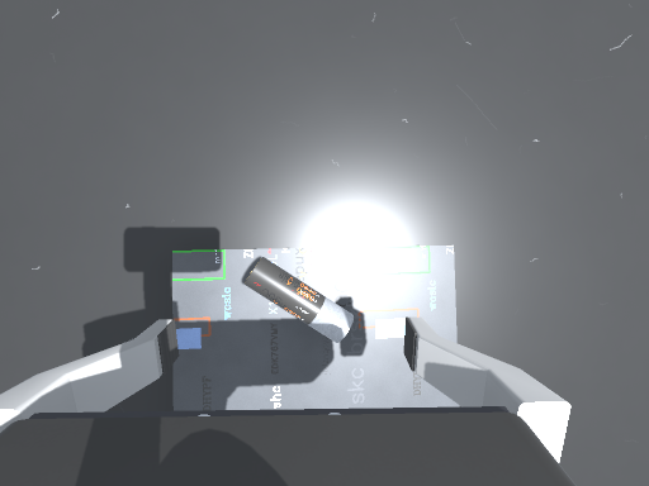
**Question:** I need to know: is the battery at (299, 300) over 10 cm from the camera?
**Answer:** yep

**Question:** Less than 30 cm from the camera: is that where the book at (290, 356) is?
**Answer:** yep

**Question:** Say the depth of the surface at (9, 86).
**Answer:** 21.1 cm

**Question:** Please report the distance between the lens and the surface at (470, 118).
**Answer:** 24.8 cm

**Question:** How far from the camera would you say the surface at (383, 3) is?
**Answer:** 24.3 cm

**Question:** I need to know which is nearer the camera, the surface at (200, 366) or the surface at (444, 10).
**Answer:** the surface at (200, 366)

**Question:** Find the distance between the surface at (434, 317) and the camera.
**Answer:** 22.9 cm

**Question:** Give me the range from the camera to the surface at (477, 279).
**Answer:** 24.4 cm

